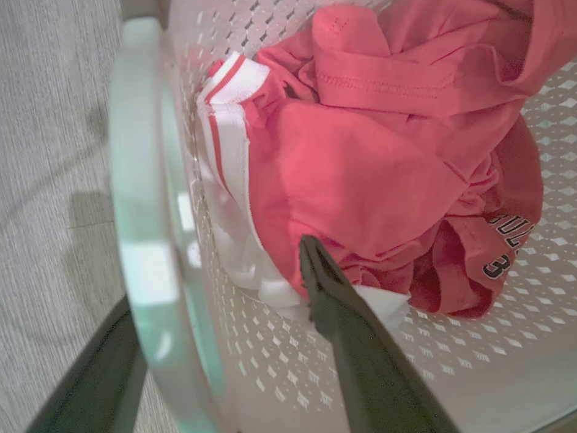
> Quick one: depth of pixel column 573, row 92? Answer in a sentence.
The distance between the lens and pixel column 573, row 92 is 21.1cm.
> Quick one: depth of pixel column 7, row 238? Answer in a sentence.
The distance between the lens and pixel column 7, row 238 is 21.2cm.
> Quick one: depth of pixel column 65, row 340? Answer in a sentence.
The distance between the lens and pixel column 65, row 340 is 23.6cm.
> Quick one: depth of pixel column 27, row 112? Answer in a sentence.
The distance between the lens and pixel column 27, row 112 is 20.5cm.
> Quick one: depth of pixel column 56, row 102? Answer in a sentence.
The distance between the lens and pixel column 56, row 102 is 20.9cm.
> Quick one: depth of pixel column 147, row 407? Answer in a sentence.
The distance between the lens and pixel column 147, row 407 is 27.5cm.
